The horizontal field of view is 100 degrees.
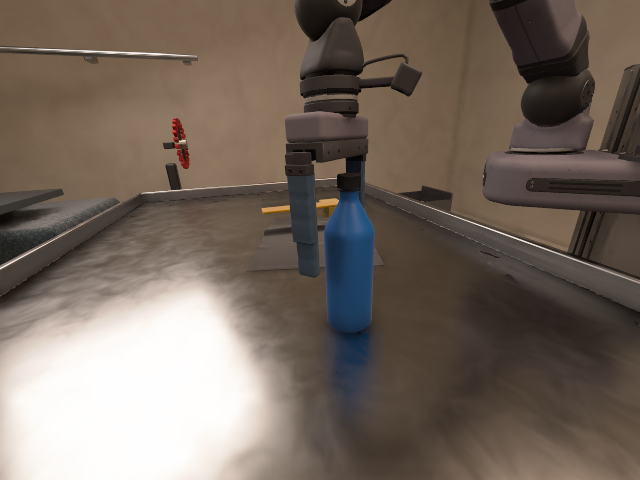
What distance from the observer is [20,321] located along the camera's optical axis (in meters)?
0.446

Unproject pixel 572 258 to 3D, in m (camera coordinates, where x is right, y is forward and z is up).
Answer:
(0.446, 0.477, -0.033)

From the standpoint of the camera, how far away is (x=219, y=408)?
11.31 inches

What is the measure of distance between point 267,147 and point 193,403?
3.243m

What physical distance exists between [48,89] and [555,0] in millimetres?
3770

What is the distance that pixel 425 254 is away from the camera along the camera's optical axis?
2.059 ft

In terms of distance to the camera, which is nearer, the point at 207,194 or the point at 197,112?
the point at 207,194

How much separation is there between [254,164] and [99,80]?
162.3cm

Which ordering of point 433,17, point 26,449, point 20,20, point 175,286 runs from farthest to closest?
point 433,17, point 20,20, point 175,286, point 26,449

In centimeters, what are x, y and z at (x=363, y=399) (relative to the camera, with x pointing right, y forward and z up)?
(4.7, 29.1, -17.1)

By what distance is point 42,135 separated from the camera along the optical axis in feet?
8.688

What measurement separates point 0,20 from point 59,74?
498mm

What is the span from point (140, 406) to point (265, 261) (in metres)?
0.363

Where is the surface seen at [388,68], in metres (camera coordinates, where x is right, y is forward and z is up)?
(0.835, 3.294, 2.090)

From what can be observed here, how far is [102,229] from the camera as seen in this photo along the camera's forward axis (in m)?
0.898

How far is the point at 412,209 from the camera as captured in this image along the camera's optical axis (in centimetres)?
92.5

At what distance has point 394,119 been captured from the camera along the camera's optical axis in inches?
138.84

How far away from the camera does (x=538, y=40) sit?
43.9cm

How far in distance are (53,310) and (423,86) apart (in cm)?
408.8

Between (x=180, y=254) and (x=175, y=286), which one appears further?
(x=180, y=254)

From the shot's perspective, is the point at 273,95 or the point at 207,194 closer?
the point at 207,194

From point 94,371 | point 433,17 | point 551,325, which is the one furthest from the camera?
point 433,17

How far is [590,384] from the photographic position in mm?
297
